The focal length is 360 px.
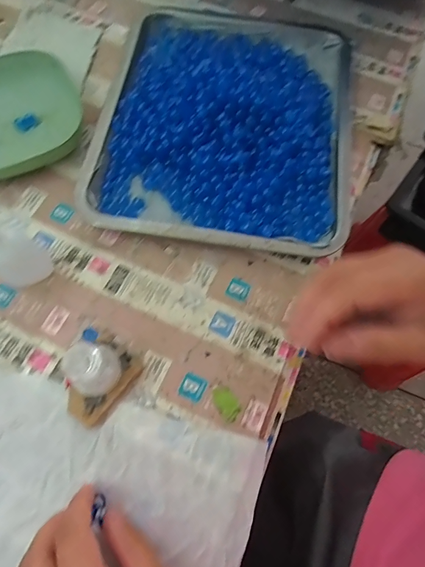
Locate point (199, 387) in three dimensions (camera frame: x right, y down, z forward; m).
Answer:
(-0.011, 0.088, 0.298)

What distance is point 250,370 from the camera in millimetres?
302

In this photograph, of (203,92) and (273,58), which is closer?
(203,92)

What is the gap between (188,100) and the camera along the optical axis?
35.8cm

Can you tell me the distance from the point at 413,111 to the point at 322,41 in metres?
1.137

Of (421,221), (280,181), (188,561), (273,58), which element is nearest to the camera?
(188,561)

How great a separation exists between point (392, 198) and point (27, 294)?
536 mm

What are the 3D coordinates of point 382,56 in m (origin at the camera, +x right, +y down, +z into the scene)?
(0.217, -0.289, 0.453)

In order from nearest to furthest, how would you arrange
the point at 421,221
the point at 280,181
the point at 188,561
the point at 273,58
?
the point at 188,561, the point at 280,181, the point at 273,58, the point at 421,221

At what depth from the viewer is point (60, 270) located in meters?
0.334

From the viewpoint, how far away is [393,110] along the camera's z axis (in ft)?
1.368

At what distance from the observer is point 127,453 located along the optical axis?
0.907 feet

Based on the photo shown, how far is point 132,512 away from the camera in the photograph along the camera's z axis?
262 mm

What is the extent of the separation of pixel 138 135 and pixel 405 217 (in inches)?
16.98

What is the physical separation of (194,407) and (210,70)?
1.094 ft

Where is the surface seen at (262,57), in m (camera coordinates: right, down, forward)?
(0.057, -0.259, 0.410)

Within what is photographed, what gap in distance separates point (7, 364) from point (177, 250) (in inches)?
6.91

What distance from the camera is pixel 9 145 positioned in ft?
1.244

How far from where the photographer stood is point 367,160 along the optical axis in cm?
39.9

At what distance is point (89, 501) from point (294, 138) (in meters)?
0.359

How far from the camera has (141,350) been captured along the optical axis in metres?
0.309

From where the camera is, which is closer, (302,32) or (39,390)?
(39,390)
